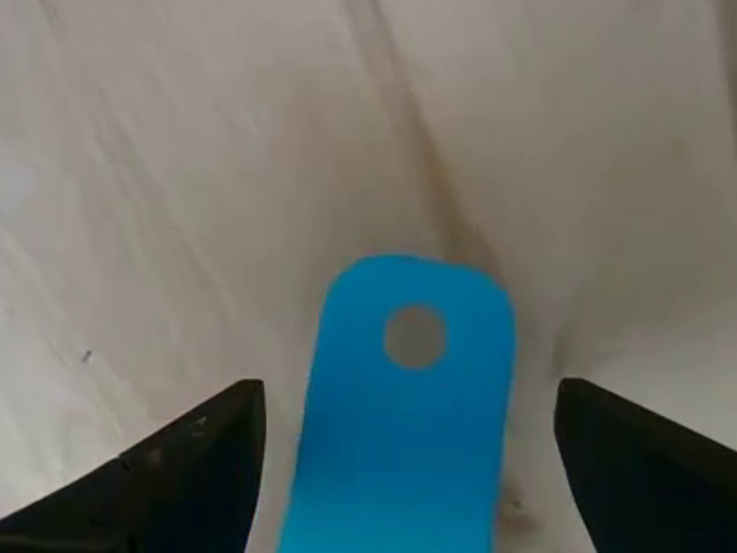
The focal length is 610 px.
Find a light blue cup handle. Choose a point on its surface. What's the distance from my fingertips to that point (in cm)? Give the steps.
Where the fingertips would meet: at (417, 410), depth ≈ 11.0 cm
Light blue cup handle: at (387, 533), depth ≈ 8.9 cm
Ahead = object depth - fingertip depth = 8.9 - 11.0 = -2.1 cm
Right of the fingertips ≈ -0.6 cm
Down from the fingertips ≈ 1.5 cm
Straight-line distance = √(ahead² + right² + down²) = √((-2.1)² + (-0.6)² + 1.5²) = 2.6 cm
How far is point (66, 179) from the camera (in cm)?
11.3
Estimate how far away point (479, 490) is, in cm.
8.9
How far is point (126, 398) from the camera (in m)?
0.137
